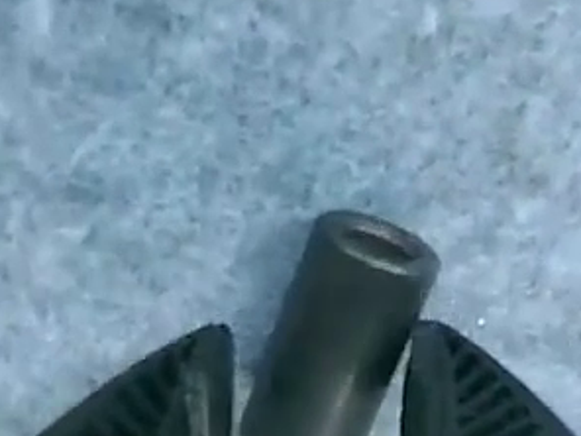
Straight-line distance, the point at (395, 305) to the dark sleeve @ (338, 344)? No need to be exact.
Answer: 9 mm
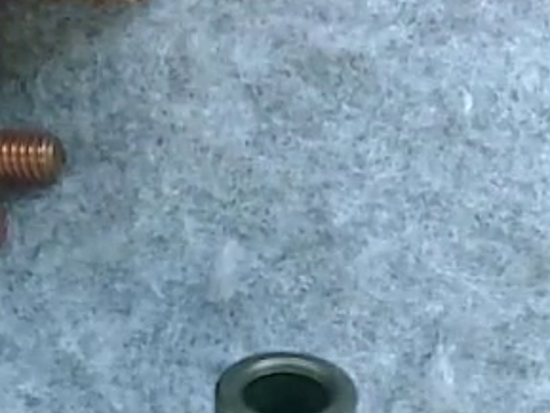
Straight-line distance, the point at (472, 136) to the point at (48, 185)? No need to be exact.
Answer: 81 mm
